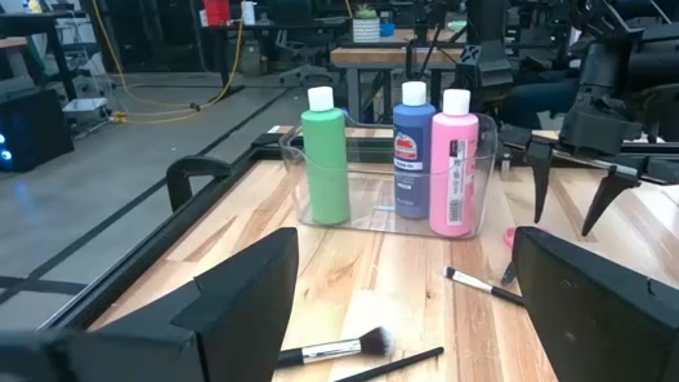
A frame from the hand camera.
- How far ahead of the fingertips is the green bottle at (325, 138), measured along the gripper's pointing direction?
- Approx. 0.359 metres.
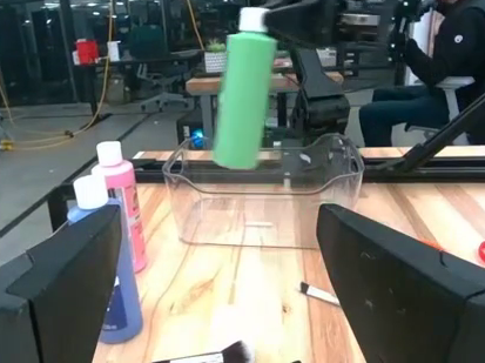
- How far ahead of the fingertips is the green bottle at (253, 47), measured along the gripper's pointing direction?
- Approx. 0.292 metres.
